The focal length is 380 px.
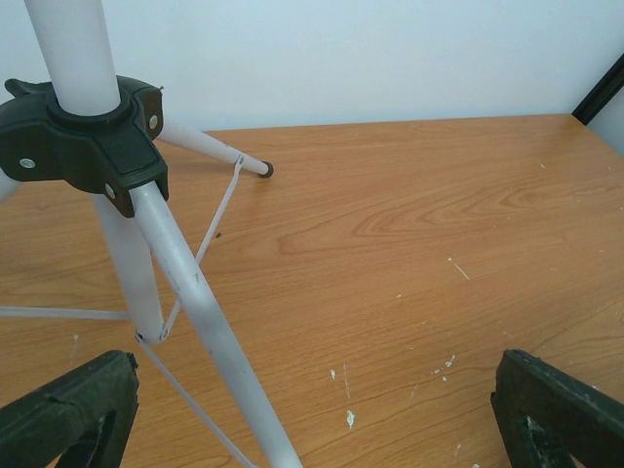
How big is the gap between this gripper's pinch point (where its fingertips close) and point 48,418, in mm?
55

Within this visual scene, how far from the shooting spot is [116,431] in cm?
8.6

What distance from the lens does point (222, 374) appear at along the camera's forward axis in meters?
0.157

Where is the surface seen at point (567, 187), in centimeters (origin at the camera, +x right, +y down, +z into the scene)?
(40.8, -7.5, 59.4)

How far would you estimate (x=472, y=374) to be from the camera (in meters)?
0.360

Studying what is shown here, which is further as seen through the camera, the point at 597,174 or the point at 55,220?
the point at 597,174

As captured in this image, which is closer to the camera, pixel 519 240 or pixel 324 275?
pixel 324 275

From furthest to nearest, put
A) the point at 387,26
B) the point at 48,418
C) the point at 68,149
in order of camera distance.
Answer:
the point at 387,26 > the point at 68,149 > the point at 48,418

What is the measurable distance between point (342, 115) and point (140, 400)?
45.4cm

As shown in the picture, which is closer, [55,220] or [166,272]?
[166,272]

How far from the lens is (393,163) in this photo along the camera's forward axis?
1.767ft

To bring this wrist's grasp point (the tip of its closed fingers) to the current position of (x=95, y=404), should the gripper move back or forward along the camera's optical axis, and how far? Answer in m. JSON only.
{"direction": "back", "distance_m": 0.018}

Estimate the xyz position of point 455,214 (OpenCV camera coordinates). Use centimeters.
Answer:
(19.2, -2.6, 49.7)

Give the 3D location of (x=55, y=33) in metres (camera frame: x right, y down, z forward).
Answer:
(-0.071, -0.056, 0.106)

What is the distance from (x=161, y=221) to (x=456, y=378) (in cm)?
32.1

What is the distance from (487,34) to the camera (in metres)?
0.546

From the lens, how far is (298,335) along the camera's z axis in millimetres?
349

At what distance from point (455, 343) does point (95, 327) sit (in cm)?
33.3

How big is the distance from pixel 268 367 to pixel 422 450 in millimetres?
143

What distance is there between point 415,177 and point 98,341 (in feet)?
1.385

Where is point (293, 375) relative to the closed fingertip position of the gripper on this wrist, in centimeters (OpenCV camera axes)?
(-1.4, 8.6, 23.1)

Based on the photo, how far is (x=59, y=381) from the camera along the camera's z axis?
74 mm

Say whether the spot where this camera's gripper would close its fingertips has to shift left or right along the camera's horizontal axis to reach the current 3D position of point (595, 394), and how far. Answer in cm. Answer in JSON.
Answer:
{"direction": "right", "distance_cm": 5.0}

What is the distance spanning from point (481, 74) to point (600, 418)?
2.150 ft

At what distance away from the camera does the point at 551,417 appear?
0.237ft

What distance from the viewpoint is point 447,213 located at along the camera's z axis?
0.496 meters

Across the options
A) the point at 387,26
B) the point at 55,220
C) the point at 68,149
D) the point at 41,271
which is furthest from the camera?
the point at 387,26
